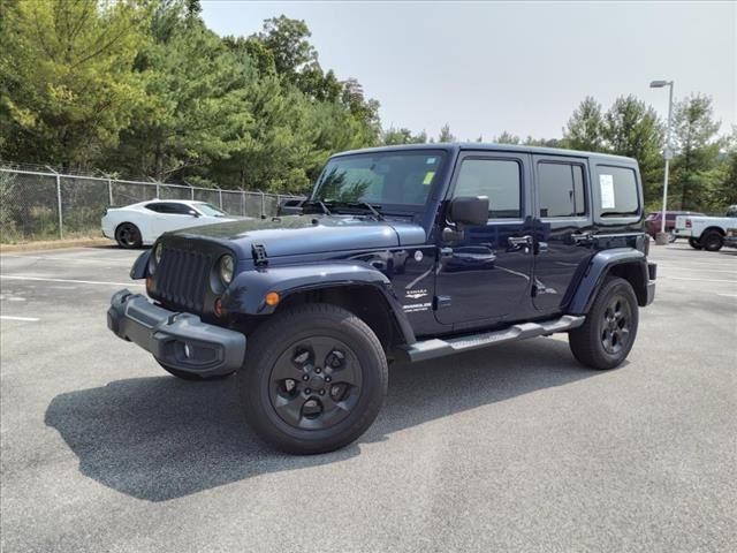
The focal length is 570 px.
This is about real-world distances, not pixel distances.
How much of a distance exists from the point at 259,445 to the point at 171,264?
4.26ft

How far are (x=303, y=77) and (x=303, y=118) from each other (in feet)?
87.1

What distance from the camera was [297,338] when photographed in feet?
10.6

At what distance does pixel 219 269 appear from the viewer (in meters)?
3.31

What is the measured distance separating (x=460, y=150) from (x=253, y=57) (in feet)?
144

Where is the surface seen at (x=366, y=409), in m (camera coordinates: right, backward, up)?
(-0.01, -3.40, -0.79)

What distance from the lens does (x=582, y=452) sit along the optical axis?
3.43m

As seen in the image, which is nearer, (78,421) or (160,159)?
(78,421)

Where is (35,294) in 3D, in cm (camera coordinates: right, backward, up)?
(-485, -834, -26)

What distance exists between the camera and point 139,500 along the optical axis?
2844 millimetres

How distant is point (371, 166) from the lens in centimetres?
452

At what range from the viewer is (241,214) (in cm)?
2420

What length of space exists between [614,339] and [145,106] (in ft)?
55.6

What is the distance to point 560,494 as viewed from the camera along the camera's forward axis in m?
2.92

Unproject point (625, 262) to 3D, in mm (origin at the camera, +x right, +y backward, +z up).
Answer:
(2350, -5238, 131)

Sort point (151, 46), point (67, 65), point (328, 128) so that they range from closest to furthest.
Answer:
point (67, 65) < point (151, 46) < point (328, 128)

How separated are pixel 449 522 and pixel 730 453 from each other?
6.42 ft

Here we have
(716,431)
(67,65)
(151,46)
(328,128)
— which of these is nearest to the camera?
(716,431)

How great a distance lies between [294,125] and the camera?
105ft

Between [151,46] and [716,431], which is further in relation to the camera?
[151,46]

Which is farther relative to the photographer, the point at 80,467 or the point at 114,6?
the point at 114,6

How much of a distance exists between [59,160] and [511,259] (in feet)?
57.9

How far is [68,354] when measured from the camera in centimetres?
535
